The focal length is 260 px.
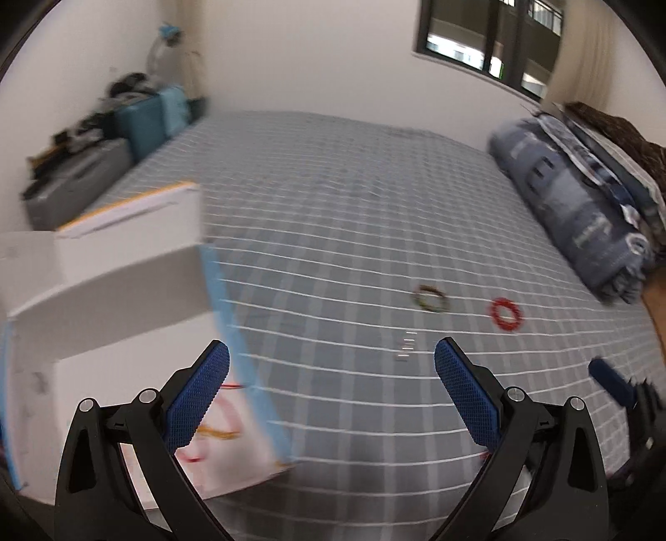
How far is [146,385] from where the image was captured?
234 mm

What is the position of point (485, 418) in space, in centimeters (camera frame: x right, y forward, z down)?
(4.9, 6.1, 4.6)

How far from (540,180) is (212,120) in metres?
1.381

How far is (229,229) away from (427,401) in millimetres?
447

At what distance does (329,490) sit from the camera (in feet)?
0.625

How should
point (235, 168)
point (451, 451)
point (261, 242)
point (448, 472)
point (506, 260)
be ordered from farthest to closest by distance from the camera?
point (235, 168) > point (506, 260) > point (261, 242) > point (451, 451) > point (448, 472)

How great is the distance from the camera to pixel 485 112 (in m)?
0.860

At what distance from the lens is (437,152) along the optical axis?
0.894 metres

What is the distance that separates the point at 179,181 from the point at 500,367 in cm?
86.6

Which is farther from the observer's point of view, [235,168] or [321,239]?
[235,168]

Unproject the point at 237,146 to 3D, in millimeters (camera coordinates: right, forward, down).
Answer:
(-337, 792, -454)

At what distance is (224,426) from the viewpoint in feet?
0.741

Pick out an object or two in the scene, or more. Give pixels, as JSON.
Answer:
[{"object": "folded blue duvet", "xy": [583, 207]}, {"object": "dark olive bracelet", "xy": [431, 298]}, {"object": "red bracelet", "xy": [505, 313]}]

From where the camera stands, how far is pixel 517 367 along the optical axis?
30.4 cm

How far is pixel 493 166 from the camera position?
90.9 centimetres

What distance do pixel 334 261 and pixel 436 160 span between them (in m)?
0.713

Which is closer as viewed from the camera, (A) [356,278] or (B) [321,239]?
(A) [356,278]

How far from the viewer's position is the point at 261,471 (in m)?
0.199
